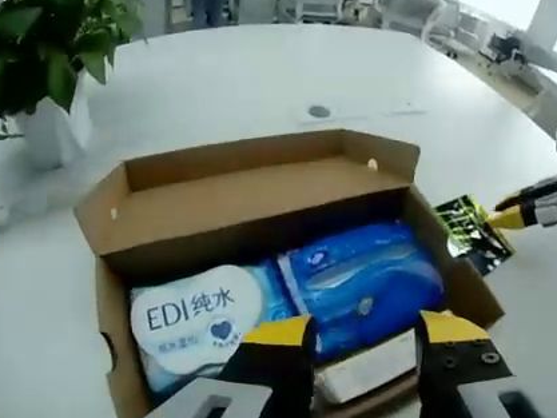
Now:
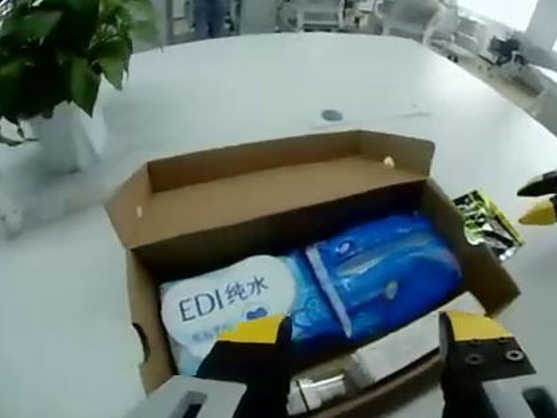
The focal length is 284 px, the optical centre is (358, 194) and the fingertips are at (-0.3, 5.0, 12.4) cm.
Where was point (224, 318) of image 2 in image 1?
[190, 329]
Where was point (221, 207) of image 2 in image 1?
[193, 211]
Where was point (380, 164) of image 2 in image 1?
[363, 167]
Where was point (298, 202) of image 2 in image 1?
[275, 208]
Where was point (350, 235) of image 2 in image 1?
[324, 245]
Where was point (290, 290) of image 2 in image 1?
[256, 303]
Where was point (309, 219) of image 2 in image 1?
[280, 227]
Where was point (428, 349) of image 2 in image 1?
[403, 369]
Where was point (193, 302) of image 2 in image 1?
[159, 311]
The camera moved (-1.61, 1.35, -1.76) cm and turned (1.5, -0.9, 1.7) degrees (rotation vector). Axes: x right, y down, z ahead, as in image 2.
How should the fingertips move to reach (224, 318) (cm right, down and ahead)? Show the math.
Same point in image 1: (190, 329)
Lens distortion: too large to triangulate
Depth ≈ 17.4 cm
Right of the camera ≈ -9.6 cm
Down from the camera ≈ 8.9 cm
From the fingertips = (right, down, depth) - fingertips = (-9.6, 8.9, 17.4) - (-0.3, 5.0, 12.4) = (-9.3, 3.9, 5.0) cm
Is that point where the fingertips would close? no
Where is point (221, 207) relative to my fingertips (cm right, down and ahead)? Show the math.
Same point in image 1: (193, 211)
Lens distortion: too large to triangulate
Depth ≈ 24.3 cm
Right of the camera ≈ -12.8 cm
Down from the camera ≈ 1.2 cm
From the fingertips = (right, down, depth) - fingertips = (-12.8, 1.2, 24.3) - (-0.3, 5.0, 12.4) = (-12.5, -3.8, 11.9) cm
Is that point where the fingertips would close? no
